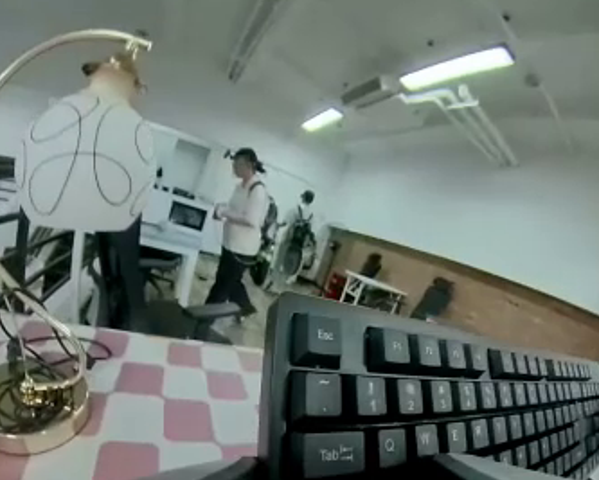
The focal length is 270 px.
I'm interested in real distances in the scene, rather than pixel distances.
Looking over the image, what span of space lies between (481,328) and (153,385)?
3.347 meters

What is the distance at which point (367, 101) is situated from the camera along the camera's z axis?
344.3cm

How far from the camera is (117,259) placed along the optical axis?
105.7 centimetres

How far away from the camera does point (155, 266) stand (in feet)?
4.810

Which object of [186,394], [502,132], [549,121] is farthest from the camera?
[502,132]

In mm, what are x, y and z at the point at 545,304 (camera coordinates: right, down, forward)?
(2507, 511, 2079)

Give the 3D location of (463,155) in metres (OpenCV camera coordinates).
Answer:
(2.321, -1.371, 3.696)

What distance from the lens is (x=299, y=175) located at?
6486mm

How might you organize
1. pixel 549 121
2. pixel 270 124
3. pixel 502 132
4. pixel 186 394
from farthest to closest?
pixel 270 124, pixel 502 132, pixel 549 121, pixel 186 394

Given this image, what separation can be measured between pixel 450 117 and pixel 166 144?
5981 millimetres

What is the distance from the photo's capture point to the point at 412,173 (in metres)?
4.554

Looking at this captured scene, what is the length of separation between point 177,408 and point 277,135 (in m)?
6.406

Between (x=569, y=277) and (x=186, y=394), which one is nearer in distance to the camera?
(x=186, y=394)

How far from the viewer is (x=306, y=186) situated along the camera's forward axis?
656.8 cm

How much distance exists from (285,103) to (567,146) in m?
5.163

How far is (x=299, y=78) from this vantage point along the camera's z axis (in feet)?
15.739

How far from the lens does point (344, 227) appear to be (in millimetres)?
5934

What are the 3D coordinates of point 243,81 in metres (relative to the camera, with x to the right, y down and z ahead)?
(-1.198, -3.301, 5.719)

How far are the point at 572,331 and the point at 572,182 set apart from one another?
164.5cm

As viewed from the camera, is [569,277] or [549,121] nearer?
[569,277]

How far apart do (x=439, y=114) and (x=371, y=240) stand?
2.414 m

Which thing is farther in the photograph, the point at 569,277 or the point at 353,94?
the point at 353,94

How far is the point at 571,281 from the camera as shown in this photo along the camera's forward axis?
1.915 metres
